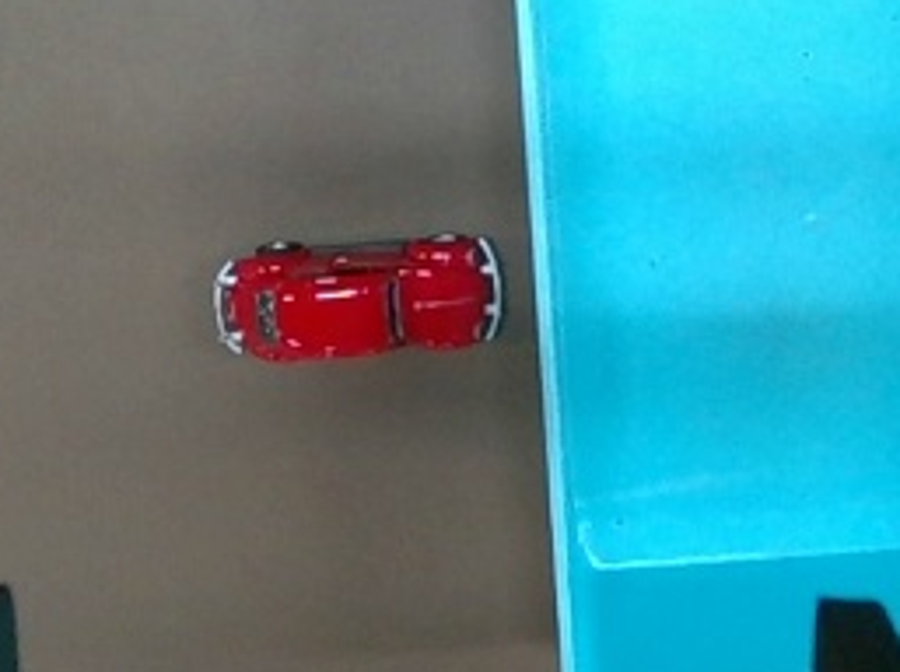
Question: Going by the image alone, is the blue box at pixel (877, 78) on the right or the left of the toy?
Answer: right

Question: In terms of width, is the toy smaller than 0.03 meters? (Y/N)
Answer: N

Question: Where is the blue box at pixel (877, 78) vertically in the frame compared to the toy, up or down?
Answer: up

